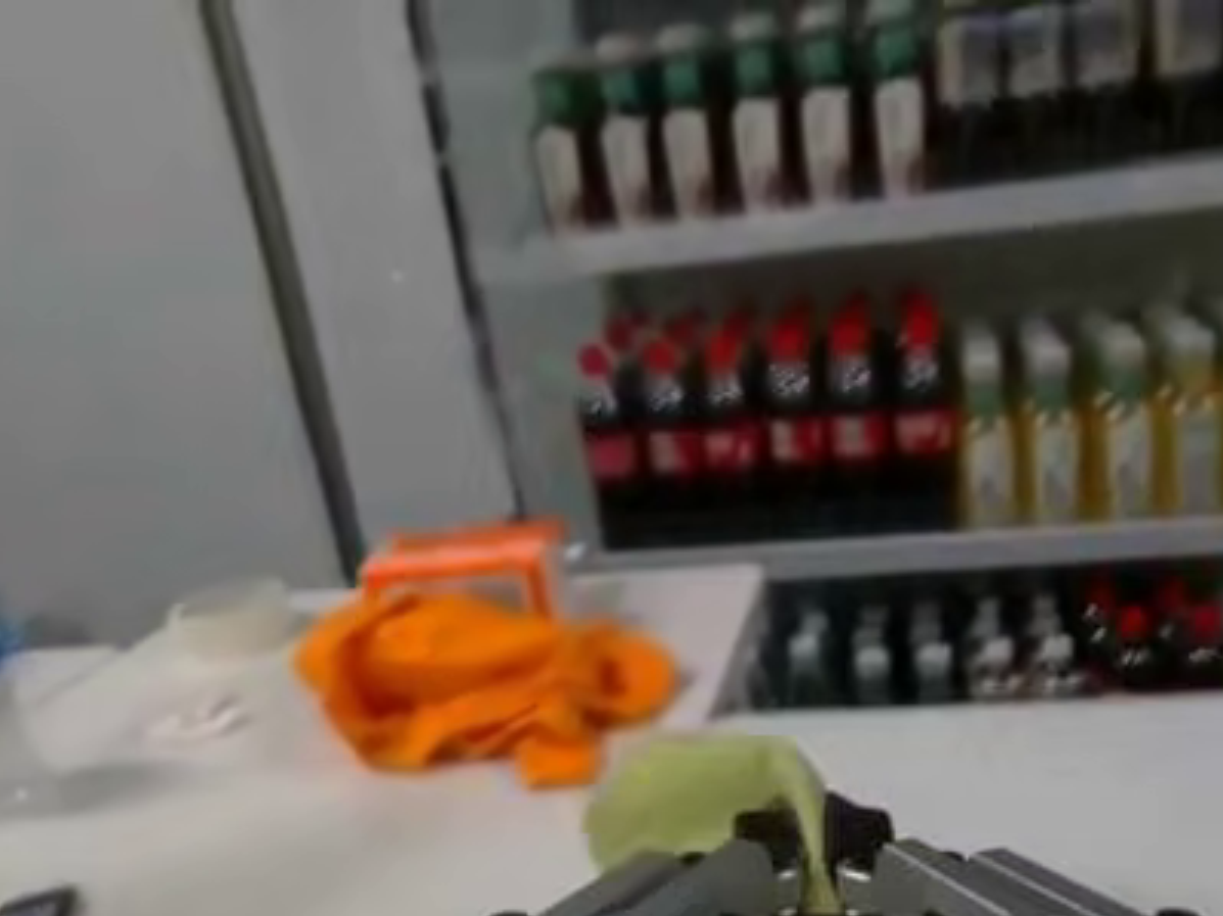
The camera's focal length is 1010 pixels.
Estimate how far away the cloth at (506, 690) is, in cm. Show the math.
Actual size: about 24.8 cm
Endpoints: (298, 668), (664, 707)
Size in pixels = sqrt((664 - 298)^2 + (707 - 668)^2) = 368 px
Distance = focal length * actual size / size in pixels = 1010 * 24.8 / 368 = 68.1 cm
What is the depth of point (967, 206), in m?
1.008
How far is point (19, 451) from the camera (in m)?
1.914
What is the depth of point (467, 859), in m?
0.559
